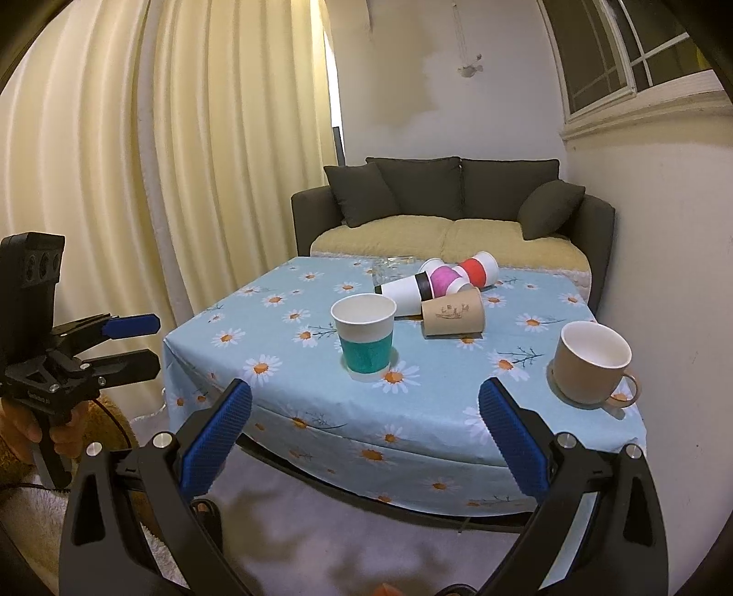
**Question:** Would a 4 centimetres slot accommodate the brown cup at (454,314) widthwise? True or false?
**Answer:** false

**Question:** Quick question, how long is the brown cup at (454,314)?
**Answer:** 9.1 centimetres

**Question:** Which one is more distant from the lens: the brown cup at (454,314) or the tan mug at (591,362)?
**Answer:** the brown cup

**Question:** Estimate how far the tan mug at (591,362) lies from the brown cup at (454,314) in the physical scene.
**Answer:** 20.7 centimetres

